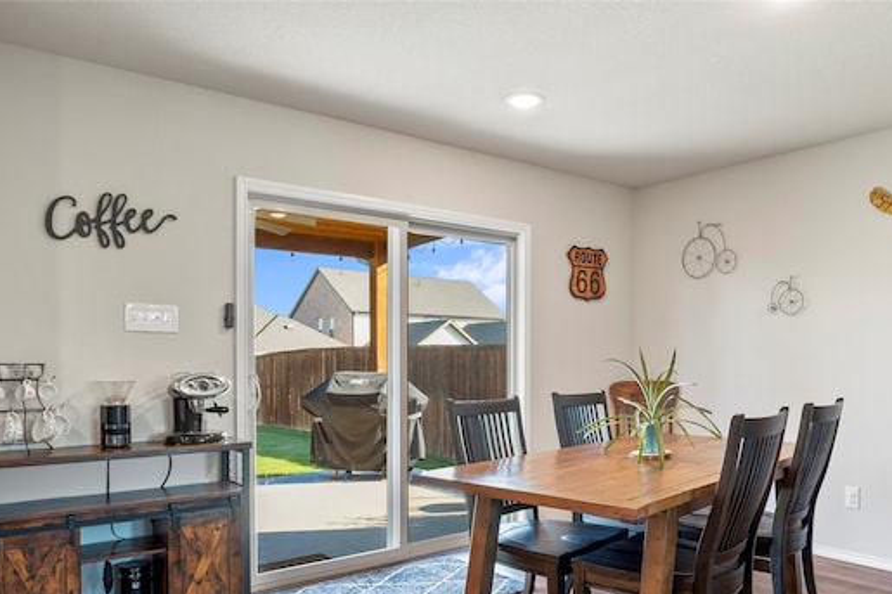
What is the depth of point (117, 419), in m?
2.850
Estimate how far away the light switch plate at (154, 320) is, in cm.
308.4
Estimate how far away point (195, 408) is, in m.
3.051
